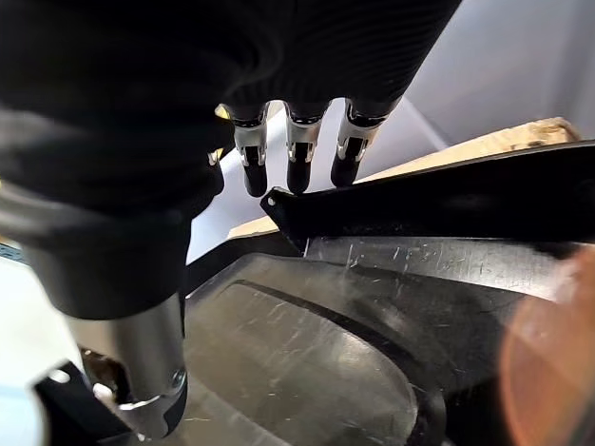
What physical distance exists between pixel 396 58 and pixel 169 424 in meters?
0.112

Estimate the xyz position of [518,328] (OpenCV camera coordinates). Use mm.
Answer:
(85, 41, 119)

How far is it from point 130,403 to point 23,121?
0.066m

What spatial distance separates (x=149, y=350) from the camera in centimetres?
6.6

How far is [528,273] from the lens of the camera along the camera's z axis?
0.131 metres

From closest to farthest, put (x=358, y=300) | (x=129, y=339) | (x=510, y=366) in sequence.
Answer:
1. (x=129, y=339)
2. (x=510, y=366)
3. (x=358, y=300)

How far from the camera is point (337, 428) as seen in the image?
0.388 feet

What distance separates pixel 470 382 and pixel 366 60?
117 mm

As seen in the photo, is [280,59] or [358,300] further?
[358,300]

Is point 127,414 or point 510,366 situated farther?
point 510,366

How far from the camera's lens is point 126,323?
0.199ft

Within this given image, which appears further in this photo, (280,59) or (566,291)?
(566,291)

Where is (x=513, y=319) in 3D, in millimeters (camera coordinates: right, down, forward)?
(86, 38, 122)

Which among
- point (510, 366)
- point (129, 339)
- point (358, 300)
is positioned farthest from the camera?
point (358, 300)

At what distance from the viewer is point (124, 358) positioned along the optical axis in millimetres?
64

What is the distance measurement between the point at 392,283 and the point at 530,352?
66 mm

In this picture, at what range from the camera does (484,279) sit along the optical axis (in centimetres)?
14.0

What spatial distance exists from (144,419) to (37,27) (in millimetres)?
85

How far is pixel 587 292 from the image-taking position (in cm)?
11.4

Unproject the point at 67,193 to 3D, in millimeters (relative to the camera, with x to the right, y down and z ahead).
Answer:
(-37, -5, 47)

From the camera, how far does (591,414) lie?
9.0 cm

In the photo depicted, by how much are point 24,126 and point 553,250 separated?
0.173 metres

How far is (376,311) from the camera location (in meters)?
0.157
